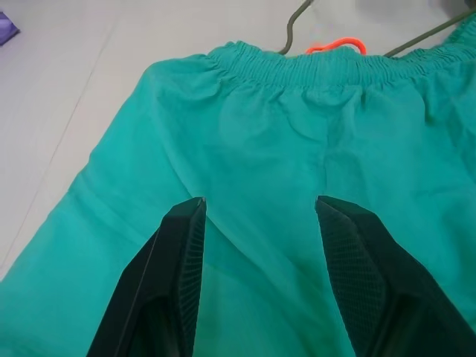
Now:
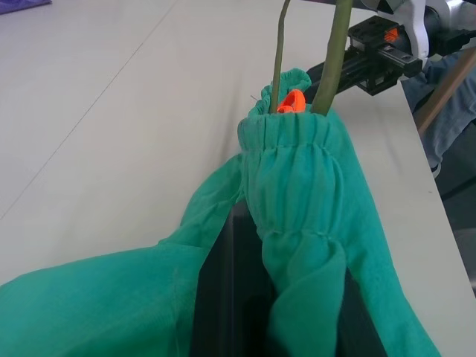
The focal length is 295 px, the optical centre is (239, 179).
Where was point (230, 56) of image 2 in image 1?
[204, 12]
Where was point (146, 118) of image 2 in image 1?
hidden
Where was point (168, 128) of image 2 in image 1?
hidden
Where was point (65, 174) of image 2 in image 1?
[51, 203]
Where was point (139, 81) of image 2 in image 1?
[112, 77]
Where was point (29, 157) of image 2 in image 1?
[18, 195]
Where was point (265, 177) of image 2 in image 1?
moved
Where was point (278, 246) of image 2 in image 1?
moved
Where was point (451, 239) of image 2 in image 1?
out of view
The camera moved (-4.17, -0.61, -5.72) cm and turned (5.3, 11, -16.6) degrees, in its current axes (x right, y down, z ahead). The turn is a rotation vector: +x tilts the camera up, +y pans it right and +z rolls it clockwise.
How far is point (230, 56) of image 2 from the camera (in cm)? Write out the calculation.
Match in image 1: (204, 12)
Lens distortion: small
With the camera's turn undone = (204, 12) rotated by (-5.3, -11, 16.6) degrees = (194, 31)
Disparity in x = 194 - 230 = -36 px
Pixels from centre = 194 - 239 = -45 px
Depth = (focal length * move right - pixels from centre * move ahead) / disparity = (295 * (-4.17) - (-45) * (-5.72)) / (-36) = (-1230.15 - 257.4) / (-36) = -1487.55 / (-36) = 41.3 cm
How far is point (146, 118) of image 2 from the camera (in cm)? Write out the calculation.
Match in image 1: hidden, so can't triangulate
Depth by eye ~ 31.6 cm
